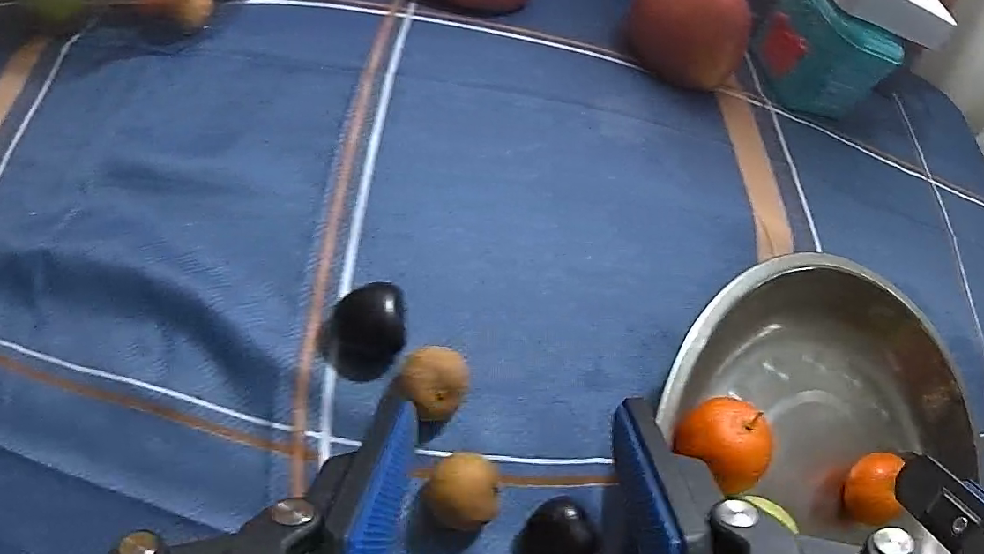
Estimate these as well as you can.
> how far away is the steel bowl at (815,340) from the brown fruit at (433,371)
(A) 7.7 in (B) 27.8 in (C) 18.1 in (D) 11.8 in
(A)
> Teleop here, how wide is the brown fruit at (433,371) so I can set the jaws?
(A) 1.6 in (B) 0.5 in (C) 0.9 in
(C)
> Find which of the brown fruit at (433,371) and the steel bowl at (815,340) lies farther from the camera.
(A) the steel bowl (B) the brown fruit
(A)
